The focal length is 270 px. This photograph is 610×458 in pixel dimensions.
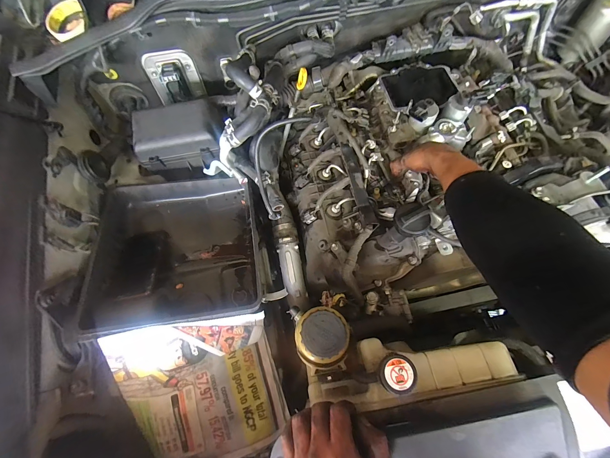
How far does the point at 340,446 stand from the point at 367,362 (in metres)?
0.12

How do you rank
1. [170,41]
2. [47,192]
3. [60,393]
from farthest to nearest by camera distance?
[170,41], [47,192], [60,393]

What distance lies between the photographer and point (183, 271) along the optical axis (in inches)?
23.90

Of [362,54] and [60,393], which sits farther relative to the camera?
[362,54]

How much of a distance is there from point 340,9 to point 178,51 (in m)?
0.39

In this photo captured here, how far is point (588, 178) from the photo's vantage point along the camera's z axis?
0.48 m

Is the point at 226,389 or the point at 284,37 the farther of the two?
the point at 284,37

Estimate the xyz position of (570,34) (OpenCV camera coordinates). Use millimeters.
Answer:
(704, -514, 726)

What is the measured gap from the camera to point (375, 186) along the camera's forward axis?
0.59m

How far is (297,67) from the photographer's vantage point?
0.65 meters

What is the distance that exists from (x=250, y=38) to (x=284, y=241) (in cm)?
45.8

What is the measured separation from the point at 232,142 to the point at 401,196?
37.1 cm

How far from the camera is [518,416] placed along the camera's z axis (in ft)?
1.12

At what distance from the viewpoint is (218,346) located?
1.668ft

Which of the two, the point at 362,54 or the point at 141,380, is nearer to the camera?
the point at 141,380

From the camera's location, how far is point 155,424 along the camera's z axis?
0.49 meters

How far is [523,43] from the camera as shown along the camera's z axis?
0.75m

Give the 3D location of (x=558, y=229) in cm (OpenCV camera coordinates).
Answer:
(26.2, 0.0, 28.4)

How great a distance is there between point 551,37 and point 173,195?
3.604ft

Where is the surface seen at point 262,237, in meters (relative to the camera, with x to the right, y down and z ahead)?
(-0.109, 0.021, 0.702)

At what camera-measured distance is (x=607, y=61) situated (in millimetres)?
684

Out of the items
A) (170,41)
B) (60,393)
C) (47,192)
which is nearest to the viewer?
(60,393)

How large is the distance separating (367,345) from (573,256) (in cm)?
26.7
